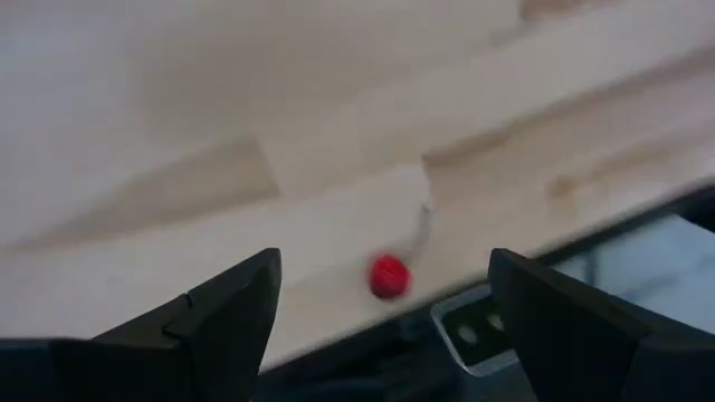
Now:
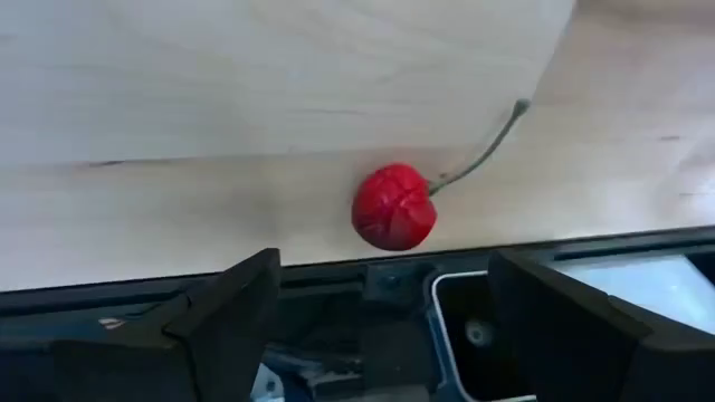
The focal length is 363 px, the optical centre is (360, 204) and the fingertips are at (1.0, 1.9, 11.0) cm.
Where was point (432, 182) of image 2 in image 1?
[406, 256]
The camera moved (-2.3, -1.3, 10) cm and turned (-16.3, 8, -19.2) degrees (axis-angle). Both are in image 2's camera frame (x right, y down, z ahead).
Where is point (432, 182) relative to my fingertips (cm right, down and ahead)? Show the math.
Match in image 1: (406, 256)
Lens distortion: small
Without the rotation = (406, 256) rotated by (16.3, -8, 19.2) degrees = (353, 158)
Parallax in x = 353 - 432 = -79 px
Pixels from centre = 353 - 360 = -7 px
Depth = (focal length * move right - pixels from centre * move ahead) / parallax = (363 * (-2.3) - (-7) * 10) / (-79) = (-834.9 - (-70)) / (-79) = -764.9 / (-79) = 9.7 cm
Right of the camera = (x - centre x) * depth / focal length = (432 - 360) * 9.7 / 363 = 1.9 cm
Down from the camera = (y - centre y) * depth / focal length = (182 - 204) * 9.7 / 363 = -0.6 cm
From the fingertips = (right, down, depth) - fingertips = (1.9, -0.6, 9.7) - (1.0, 1.9, 11.0) = (0.9, -2.5, -1.3) cm
Is that point where the fingertips would close? no
